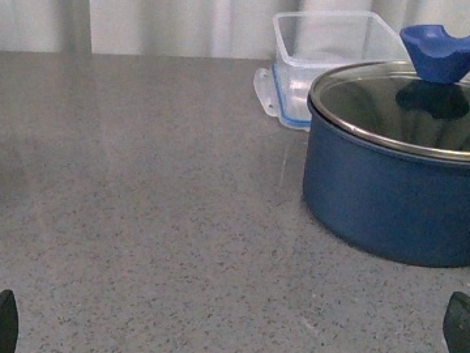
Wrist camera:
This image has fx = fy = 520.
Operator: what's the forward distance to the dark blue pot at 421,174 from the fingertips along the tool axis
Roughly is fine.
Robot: Approximately 20 centimetres
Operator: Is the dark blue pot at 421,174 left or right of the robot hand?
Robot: Right
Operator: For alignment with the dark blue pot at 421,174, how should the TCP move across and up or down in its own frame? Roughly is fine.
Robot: 14 centimetres to the right, 8 centimetres down
